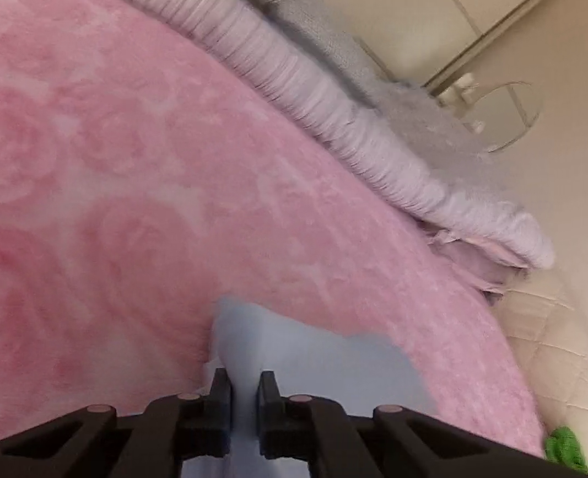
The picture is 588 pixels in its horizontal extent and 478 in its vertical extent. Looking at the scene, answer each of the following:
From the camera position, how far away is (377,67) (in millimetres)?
2115

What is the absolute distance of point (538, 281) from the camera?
116.7cm

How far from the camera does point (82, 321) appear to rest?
0.170 metres

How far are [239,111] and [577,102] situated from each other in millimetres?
1756

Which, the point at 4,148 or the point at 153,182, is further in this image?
the point at 153,182

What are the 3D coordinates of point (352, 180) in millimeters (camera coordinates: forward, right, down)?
(780, 112, -112)

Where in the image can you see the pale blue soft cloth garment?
[309,362]

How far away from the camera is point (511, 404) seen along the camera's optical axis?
0.769 metres

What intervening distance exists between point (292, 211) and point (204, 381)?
0.972 ft

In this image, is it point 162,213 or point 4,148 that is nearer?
point 4,148

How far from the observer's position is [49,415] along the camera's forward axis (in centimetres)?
12.7

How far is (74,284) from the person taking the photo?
180mm

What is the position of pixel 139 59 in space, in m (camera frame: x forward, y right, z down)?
(0.423, -0.170, -0.211)

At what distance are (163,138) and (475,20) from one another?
229.7cm

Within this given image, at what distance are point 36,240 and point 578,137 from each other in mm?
1934

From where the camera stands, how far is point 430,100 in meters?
1.383

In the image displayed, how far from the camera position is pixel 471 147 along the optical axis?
1182 millimetres

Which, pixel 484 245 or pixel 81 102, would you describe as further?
pixel 484 245
